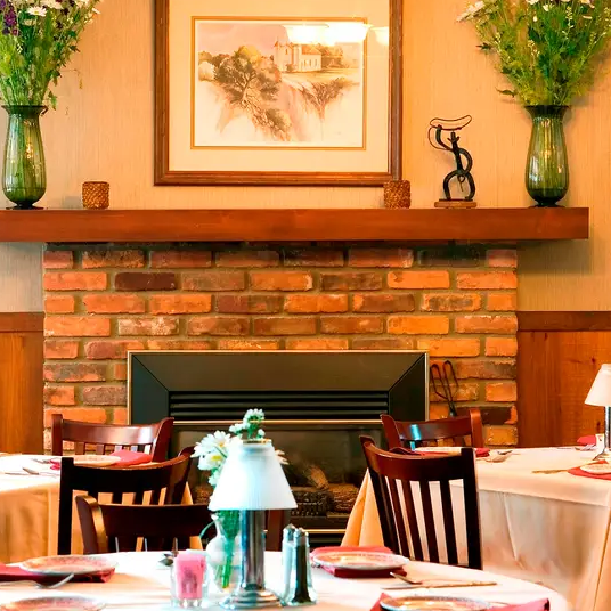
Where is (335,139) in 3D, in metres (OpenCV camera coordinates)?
(0.14, -0.74, 5.75)

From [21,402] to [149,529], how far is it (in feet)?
10.1

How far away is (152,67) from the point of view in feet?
18.7

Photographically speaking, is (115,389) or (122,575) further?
(115,389)

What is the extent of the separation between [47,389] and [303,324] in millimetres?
1158

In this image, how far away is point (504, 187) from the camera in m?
5.83

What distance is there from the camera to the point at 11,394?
5744mm

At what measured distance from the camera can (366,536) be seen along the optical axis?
4302 mm

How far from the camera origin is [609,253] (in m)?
5.89

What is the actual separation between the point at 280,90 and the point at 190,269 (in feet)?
2.95

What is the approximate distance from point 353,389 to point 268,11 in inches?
67.8

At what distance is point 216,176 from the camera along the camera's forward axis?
18.8ft

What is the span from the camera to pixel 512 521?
409cm

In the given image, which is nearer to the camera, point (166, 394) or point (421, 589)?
point (421, 589)

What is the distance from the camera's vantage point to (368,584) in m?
2.68

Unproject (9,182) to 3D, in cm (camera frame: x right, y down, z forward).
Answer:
(-127, -52, 547)

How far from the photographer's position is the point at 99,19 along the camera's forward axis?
571 cm

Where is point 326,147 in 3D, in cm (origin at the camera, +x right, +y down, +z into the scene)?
(9, -71, 575)

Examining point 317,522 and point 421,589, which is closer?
point 421,589

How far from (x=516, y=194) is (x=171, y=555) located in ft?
11.2

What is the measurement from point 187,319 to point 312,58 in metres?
1.29
